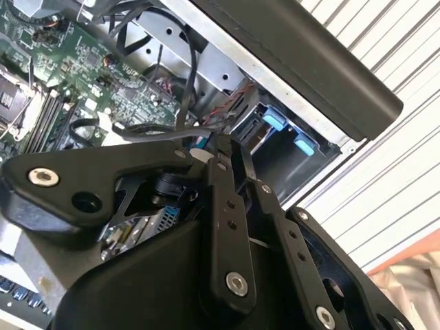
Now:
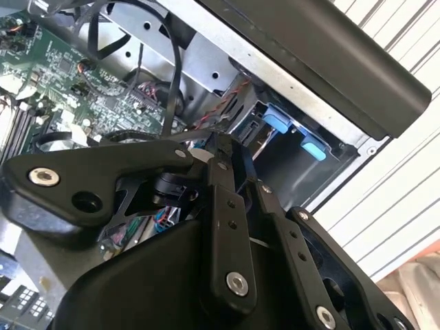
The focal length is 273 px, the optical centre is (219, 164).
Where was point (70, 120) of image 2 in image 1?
[93, 108]
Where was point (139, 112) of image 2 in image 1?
[155, 104]
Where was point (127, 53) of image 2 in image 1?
[147, 50]
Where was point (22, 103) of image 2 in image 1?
[52, 90]
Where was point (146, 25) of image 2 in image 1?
[168, 30]
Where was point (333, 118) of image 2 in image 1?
[320, 121]
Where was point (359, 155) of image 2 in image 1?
[341, 152]
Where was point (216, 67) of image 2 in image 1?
[226, 69]
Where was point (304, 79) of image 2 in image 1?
[297, 87]
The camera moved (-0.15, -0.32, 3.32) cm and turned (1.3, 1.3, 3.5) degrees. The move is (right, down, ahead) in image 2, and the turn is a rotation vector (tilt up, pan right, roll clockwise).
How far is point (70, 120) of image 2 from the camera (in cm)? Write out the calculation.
Match in image 1: (93, 108)
Lens distortion: small
Corrected for the turn = (93, 108) rotated by (-1.3, -1.3, -3.5) degrees = (83, 122)
Parallax in x = 83 − 70 = 13 px
Pixels from centre = 83 − 219 = -136 px
Depth = (focal length × move right − pixels from centre × move ahead) ÷ parallax = (273 × (-0.15) − (-136) × 3.32) ÷ 13 = (-40.95 − (-451.52)) ÷ 13 = 410.57 ÷ 13 = 31.6 cm
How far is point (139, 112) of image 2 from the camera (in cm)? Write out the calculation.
Match in image 1: (155, 104)
Lens distortion: small
Corrected for the turn = (155, 104) rotated by (-1.3, -1.3, -3.5) degrees = (145, 114)
Parallax in x = 145 − 139 = 6 px, too small to triangulate
Estimated depth ≈ 30.8 cm
